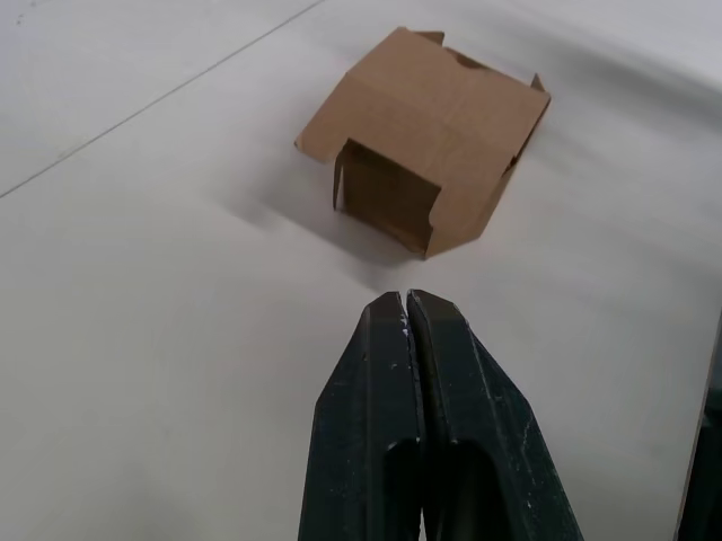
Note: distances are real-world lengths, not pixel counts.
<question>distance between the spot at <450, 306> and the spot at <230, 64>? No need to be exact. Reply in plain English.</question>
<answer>approx 32 centimetres</answer>
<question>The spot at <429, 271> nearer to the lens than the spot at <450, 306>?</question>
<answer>no</answer>
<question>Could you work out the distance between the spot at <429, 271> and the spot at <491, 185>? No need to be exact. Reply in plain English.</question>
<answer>About 6 centimetres apart.</answer>
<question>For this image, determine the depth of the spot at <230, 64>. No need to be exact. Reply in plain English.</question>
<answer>Approximately 34 centimetres.</answer>
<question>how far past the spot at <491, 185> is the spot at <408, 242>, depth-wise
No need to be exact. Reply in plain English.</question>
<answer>Roughly 4 centimetres.</answer>
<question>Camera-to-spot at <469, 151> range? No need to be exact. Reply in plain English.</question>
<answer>Estimated at 22 centimetres.</answer>
